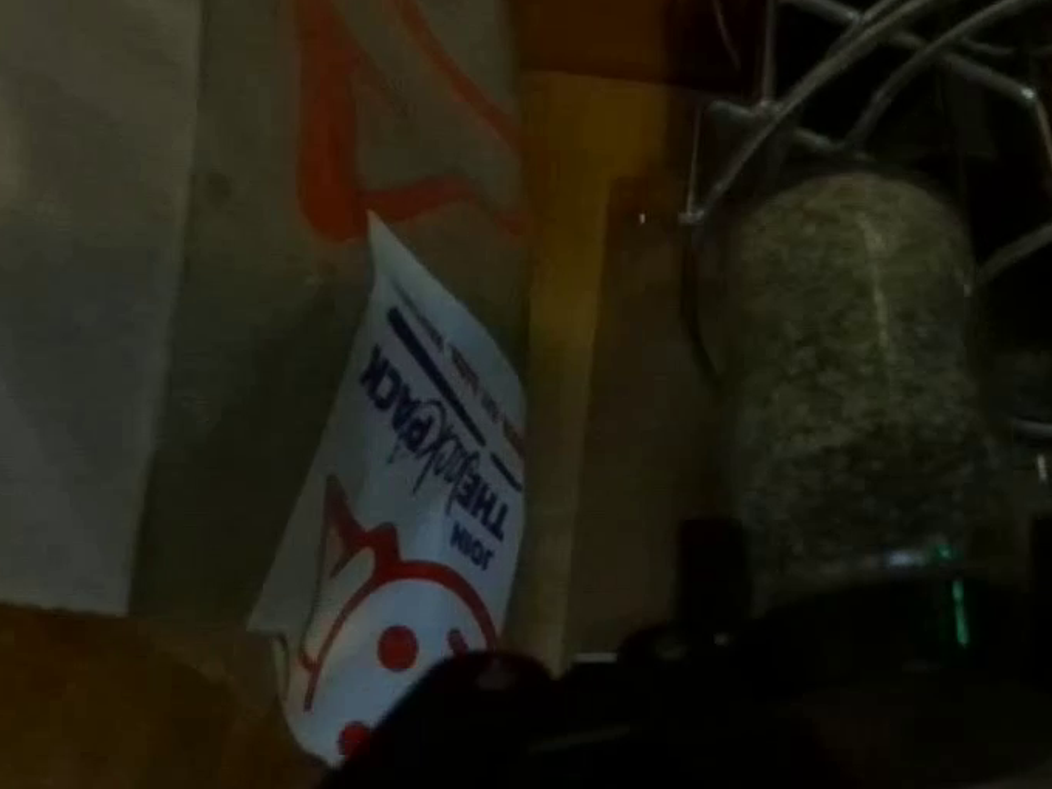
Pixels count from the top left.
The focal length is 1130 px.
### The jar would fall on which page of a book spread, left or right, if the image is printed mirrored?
left

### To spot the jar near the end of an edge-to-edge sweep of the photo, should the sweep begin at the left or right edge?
left

